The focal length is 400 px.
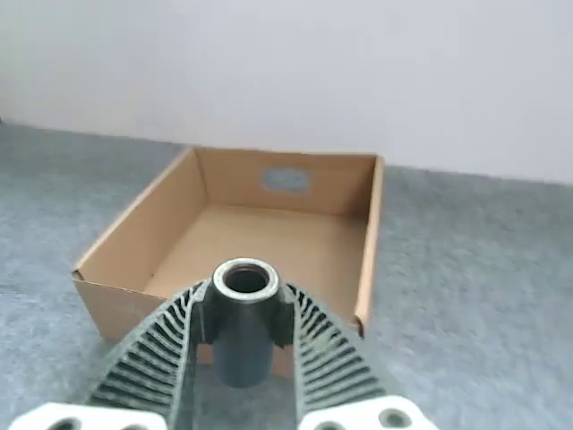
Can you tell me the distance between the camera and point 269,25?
0.439 metres

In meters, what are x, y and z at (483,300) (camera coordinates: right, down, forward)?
(0.142, 0.063, 0.301)

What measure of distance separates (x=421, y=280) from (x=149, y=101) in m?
0.426

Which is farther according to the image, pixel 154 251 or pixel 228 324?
pixel 154 251

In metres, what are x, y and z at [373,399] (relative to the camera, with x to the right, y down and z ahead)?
(0.016, 0.036, 0.080)

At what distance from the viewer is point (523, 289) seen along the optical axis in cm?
30.8

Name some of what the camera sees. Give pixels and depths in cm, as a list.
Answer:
- black sleeve (243,344): 11.6 cm

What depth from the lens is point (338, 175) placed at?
0.371 metres

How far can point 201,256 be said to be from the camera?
35.9 cm

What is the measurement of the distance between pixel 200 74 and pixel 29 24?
25.7 cm

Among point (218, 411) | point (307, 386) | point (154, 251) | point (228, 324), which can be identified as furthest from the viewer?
point (154, 251)

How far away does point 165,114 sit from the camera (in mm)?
551

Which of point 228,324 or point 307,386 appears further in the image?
point 228,324

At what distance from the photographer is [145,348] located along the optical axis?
0.094 m

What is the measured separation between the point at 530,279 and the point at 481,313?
59mm

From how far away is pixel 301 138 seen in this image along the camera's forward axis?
50.7cm

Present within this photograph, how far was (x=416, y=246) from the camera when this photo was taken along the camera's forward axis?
1.172 ft

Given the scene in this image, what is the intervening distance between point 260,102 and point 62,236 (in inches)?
10.39
